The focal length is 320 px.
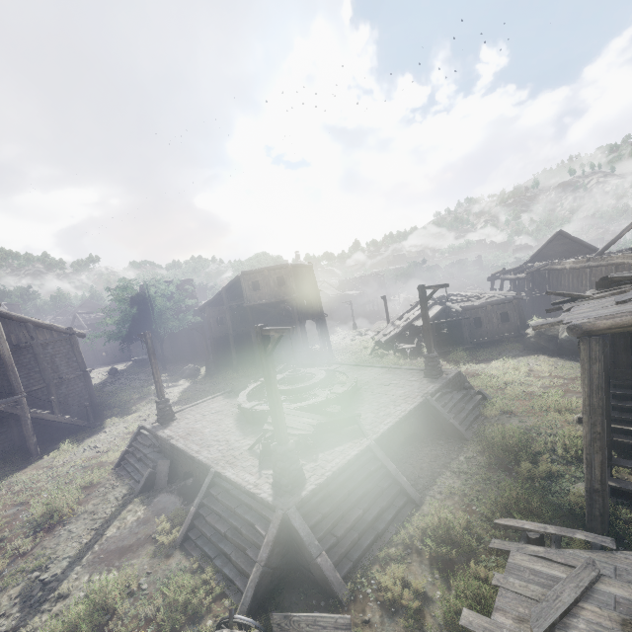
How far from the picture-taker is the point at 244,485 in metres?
9.54

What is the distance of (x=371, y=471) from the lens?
10.0m

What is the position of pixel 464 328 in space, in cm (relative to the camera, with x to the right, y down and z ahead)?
(1203, 100, 2558)

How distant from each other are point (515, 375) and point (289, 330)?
16.2 metres

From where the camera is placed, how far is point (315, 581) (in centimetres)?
775

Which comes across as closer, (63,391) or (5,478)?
(5,478)

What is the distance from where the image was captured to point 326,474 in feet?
30.8

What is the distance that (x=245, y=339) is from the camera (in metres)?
36.2

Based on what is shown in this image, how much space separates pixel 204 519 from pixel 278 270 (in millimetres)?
22183

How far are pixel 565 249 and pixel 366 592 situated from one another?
42.4m

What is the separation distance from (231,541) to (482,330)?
79.7 ft

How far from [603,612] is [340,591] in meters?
4.90

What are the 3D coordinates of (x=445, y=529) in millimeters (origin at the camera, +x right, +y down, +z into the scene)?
(3377, 5560, 8219)

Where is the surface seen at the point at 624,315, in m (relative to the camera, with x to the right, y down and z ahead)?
(6.60, -0.01, 6.76)

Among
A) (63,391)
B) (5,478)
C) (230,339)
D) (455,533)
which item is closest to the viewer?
(455,533)

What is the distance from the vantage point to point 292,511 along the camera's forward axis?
816 centimetres

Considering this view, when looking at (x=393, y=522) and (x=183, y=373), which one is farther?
(x=183, y=373)

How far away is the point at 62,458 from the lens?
1755 cm

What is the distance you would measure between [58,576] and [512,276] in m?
40.0

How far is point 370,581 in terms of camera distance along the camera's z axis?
7582 millimetres

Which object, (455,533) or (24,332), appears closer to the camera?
(455,533)

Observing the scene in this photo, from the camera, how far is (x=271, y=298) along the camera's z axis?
29.2 metres

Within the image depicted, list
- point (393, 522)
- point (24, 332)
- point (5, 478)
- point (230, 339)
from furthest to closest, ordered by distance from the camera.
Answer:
point (230, 339) → point (24, 332) → point (5, 478) → point (393, 522)
